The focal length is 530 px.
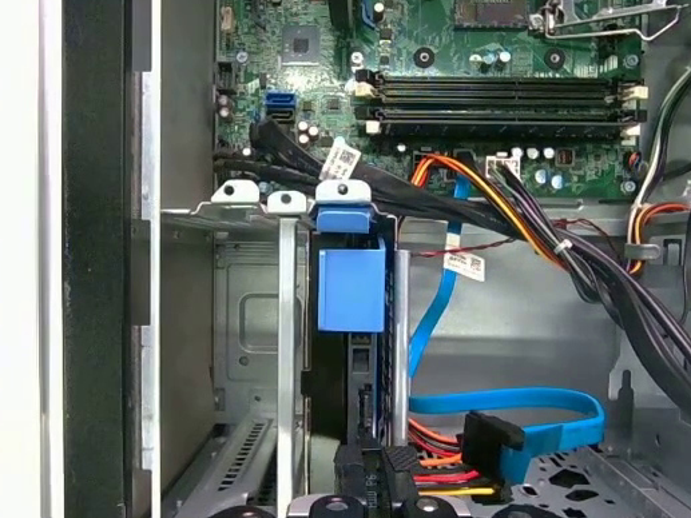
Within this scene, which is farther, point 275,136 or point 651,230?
point 651,230

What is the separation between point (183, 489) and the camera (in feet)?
0.734

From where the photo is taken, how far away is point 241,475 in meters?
0.232

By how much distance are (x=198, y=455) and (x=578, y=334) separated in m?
0.234

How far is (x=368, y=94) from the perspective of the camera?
0.962ft

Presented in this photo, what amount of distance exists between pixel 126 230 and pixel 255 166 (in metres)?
0.120

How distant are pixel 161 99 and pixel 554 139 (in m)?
0.225

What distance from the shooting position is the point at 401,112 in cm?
29.8

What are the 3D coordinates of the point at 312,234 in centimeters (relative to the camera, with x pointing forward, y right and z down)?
(17.5, -1.1, -0.8)

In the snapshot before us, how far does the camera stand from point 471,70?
309 millimetres

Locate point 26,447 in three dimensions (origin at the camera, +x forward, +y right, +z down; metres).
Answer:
(0.336, -0.207, 0.123)

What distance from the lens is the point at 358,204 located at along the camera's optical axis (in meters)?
0.169

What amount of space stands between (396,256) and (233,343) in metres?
0.175

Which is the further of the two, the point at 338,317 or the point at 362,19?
the point at 362,19

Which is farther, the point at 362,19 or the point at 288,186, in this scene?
the point at 362,19

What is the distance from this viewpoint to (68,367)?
0.154 metres

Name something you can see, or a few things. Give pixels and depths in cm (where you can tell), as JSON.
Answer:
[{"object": "disk", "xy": [352, 293], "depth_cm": 17.0}, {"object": "cables", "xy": [476, 453]}, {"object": "drive cage", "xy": [250, 342], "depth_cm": 32.4}]

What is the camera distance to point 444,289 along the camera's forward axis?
25.9cm
